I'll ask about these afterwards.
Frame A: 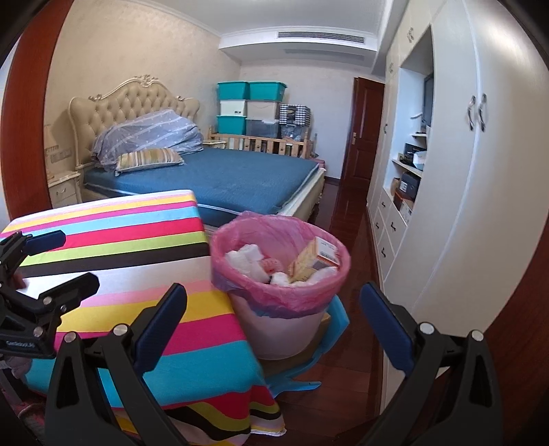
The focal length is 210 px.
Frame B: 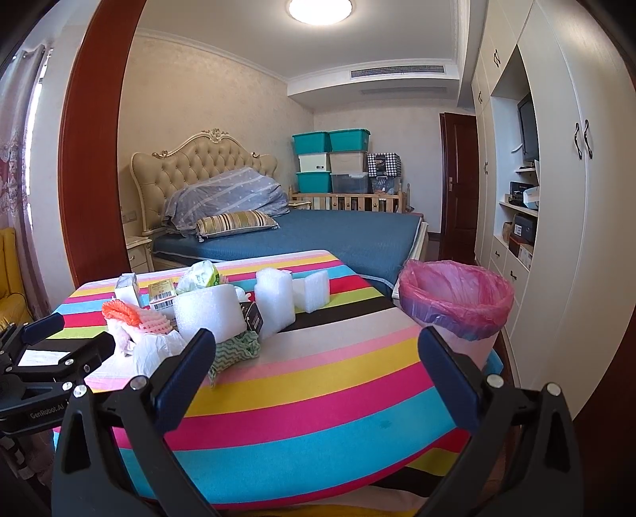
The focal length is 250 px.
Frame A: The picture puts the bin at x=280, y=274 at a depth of 0.345 m.
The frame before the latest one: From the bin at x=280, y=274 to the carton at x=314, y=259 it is 0.064 m.
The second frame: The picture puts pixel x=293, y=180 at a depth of 3.727 m.
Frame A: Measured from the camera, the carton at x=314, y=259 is 0.354 m away.
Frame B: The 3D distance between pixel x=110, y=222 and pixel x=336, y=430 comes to 0.980 m.
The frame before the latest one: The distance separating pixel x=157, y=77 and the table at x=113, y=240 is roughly 2.734 m.
